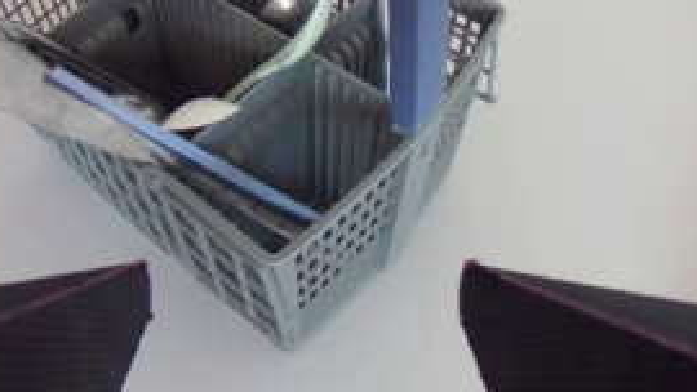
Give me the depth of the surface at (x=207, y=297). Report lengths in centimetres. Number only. 28.8
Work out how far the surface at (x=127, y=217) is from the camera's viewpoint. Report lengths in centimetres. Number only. 29.8
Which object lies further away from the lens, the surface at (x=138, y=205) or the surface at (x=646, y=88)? surface at (x=646, y=88)
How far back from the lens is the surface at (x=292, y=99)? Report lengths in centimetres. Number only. 23.7
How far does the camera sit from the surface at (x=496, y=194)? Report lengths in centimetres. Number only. 32.6
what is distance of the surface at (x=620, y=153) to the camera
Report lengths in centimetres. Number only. 34.3
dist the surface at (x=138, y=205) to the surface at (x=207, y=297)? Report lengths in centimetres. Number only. 6.0
